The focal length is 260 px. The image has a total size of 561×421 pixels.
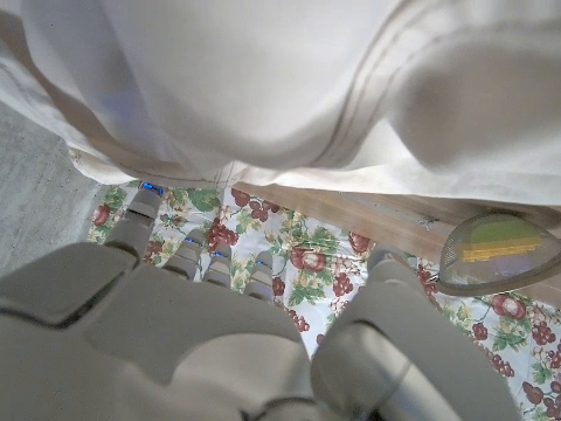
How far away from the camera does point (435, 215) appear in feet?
1.388

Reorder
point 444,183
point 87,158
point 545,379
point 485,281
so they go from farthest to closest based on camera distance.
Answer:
point 545,379 > point 485,281 > point 87,158 > point 444,183

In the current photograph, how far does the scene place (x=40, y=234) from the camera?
45.7 cm

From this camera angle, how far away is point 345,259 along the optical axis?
0.706 metres

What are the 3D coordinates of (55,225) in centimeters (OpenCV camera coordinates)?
(-47.0, 2.8, 49.3)

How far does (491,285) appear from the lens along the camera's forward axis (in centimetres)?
30.1

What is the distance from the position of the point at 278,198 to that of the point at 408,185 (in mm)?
441

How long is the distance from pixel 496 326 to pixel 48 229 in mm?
1112

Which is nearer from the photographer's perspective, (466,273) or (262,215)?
(466,273)

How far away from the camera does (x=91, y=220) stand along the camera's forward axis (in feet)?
1.929

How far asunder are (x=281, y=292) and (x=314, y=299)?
8.8cm

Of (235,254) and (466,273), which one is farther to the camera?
(235,254)

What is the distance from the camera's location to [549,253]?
0.301 metres

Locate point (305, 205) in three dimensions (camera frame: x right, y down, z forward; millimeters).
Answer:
(54, -11, 605)

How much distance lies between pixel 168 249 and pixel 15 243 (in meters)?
0.291

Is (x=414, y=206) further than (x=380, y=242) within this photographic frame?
No

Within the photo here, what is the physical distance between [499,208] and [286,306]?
0.454 m

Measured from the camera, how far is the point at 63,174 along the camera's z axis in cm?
47.7

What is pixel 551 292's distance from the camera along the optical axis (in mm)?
654

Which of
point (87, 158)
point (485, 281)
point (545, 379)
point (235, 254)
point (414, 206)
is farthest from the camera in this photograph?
point (545, 379)

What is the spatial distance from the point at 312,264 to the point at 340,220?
5.19 inches

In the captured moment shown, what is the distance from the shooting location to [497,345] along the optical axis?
756mm

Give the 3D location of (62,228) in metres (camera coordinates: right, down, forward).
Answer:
(-0.474, 0.036, 0.514)
